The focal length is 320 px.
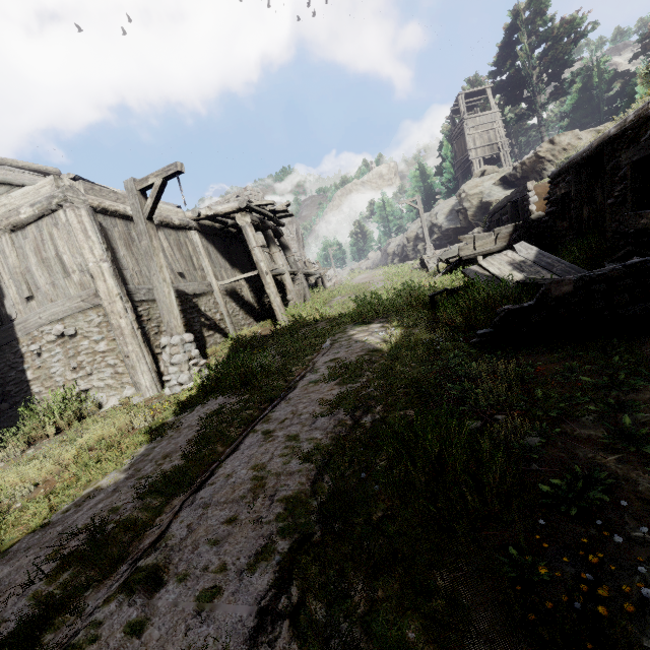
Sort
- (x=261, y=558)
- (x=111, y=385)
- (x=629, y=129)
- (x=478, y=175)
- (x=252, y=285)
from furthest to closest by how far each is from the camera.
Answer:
(x=478, y=175) > (x=252, y=285) > (x=111, y=385) > (x=629, y=129) > (x=261, y=558)

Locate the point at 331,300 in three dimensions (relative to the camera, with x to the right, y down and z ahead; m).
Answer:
(0.31, -1.16, 15.17)

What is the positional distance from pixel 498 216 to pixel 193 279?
15.3m

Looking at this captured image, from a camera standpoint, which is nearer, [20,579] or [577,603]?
[577,603]

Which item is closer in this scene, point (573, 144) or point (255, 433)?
point (255, 433)

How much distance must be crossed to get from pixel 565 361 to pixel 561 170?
926 cm

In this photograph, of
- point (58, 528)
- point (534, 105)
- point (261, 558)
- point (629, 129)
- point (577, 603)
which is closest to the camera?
point (577, 603)

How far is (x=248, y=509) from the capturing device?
2.62 meters

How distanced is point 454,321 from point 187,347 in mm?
5711

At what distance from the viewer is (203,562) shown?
87.6 inches

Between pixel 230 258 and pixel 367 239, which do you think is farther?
pixel 367 239

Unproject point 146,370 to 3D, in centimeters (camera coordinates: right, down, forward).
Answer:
(-422, 107, 770)

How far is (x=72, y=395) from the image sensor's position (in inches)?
294

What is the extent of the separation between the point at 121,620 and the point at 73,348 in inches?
313

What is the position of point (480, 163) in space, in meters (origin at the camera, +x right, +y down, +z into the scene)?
(14.18, -14.74, 29.56)

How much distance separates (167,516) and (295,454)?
1.25 m

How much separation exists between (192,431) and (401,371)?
309 cm

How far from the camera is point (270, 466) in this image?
314 centimetres

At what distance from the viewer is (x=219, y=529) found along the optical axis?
249 cm

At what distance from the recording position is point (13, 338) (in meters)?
8.30

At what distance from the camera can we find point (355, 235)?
77000mm

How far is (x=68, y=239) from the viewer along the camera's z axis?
7.74 meters

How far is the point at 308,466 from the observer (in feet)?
9.62
